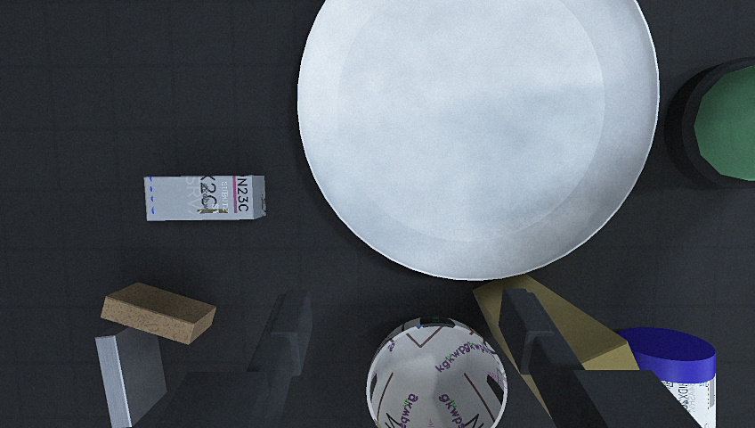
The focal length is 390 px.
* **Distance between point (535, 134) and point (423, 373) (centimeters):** 19.8
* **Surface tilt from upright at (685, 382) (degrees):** 78
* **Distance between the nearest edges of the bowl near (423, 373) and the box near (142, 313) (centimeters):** 12.3
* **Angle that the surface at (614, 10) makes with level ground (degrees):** 43
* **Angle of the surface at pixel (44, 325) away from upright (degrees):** 90
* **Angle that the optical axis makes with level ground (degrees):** 85
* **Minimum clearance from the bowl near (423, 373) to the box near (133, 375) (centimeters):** 16.1
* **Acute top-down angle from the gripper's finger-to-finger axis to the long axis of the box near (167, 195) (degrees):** 0
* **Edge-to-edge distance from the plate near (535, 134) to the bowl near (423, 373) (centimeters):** 2.7
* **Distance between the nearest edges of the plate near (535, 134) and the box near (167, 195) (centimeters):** 3.8
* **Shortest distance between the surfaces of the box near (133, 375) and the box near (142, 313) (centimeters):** 0.4
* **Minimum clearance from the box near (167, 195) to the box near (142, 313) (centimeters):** 5.7
